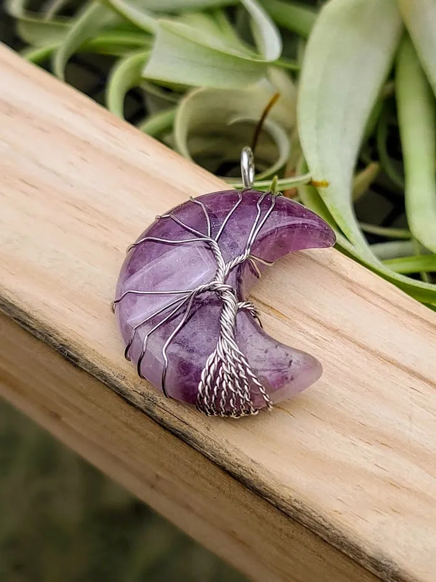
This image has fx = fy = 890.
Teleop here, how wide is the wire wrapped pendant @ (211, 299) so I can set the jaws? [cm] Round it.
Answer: roughly 3cm
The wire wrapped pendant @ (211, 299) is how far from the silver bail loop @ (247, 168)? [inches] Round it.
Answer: roughly 1in
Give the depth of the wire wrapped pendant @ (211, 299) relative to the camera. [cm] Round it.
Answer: roughly 13cm
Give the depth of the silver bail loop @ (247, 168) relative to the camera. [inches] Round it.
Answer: roughly 6in
